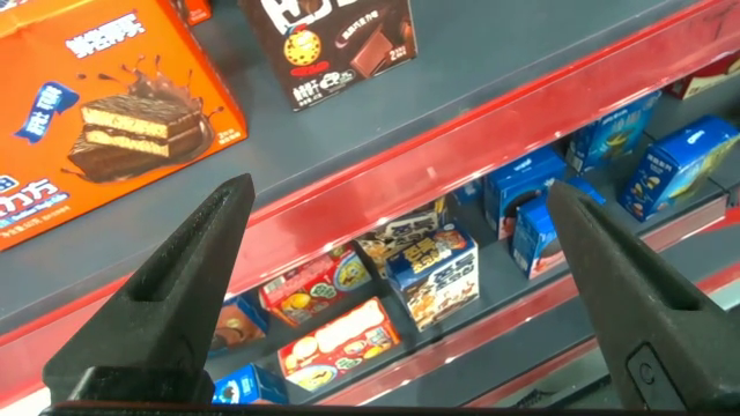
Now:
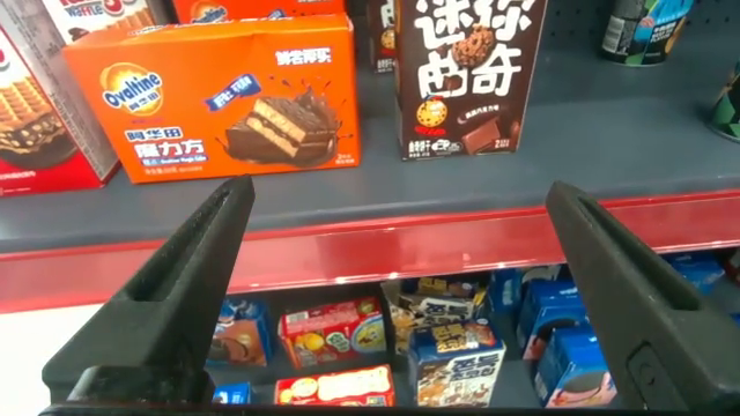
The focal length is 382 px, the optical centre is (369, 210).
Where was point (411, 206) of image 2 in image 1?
[316, 168]
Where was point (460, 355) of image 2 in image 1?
[437, 267]
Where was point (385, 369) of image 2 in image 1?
[374, 301]
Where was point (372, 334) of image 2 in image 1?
[353, 271]
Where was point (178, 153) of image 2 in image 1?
[27, 202]
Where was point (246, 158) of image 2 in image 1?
[114, 177]
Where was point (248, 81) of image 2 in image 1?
[55, 91]
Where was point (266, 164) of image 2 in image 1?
[142, 175]
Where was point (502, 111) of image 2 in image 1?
[383, 16]
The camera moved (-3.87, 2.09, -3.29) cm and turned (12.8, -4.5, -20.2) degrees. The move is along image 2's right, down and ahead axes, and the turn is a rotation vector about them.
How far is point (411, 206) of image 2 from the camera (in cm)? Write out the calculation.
Match in image 1: (316, 168)
Lens distortion: small
Without the rotation = (316, 168) rotated by (-12.8, 4.5, 20.2) degrees = (349, 242)
Shift in x = 349 - 411 = -62 px
Pixels from centre = 349 - 369 = -20 px
Depth = (focal length * move right - pixels from centre * move ahead) / shift = (382 * (-3.87) - (-20) * (-3.29)) / (-62) = (-1478.34 - 65.8) / (-62) = -1544.14 / (-62) = 24.9 cm
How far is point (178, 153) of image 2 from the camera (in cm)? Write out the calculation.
Match in image 1: (27, 202)
Lens distortion: small
Without the rotation = (27, 202) rotated by (-12.8, 4.5, 20.2) degrees = (88, 179)
Shift in x = 88 - 178 = -90 px
Pixels from centre = 88 - 369 = -281 px
Depth = (focal length * move right - pixels from centre * move ahead) / shift = (382 * (-3.87) - (-281) * (-3.29)) / (-90) = (-1478.34 - 924.49) / (-90) = -2402.83 / (-90) = 26.7 cm
